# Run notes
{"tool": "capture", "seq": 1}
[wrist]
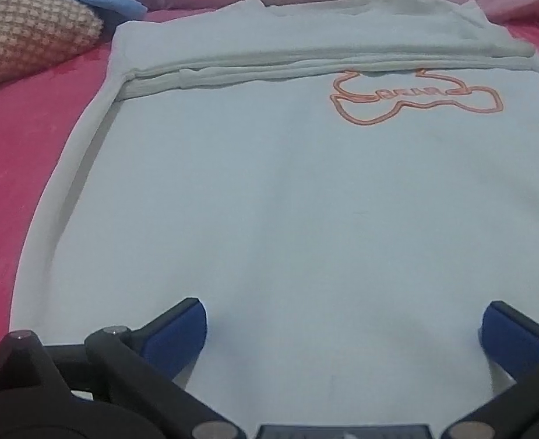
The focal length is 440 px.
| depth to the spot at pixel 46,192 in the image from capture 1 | 19.4 centimeters |
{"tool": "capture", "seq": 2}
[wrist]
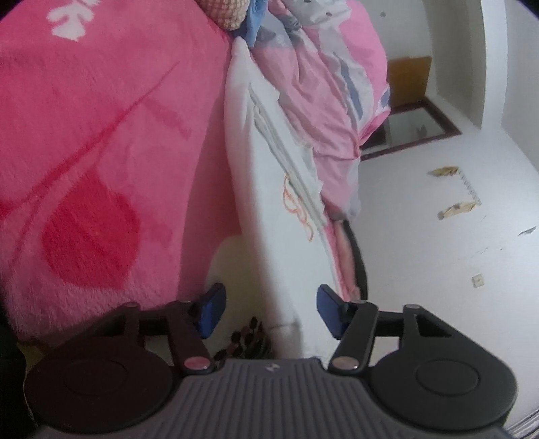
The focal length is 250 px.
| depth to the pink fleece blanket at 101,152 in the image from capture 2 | 9.2 centimeters |
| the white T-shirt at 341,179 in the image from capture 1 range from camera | 22.1 centimeters |
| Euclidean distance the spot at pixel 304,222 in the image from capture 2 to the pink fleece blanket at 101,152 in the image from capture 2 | 37.5 centimeters |
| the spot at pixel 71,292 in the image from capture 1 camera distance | 16.8 centimeters |
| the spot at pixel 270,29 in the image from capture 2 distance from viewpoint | 48.9 centimeters |
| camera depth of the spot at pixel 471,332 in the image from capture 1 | 14.0 centimeters |
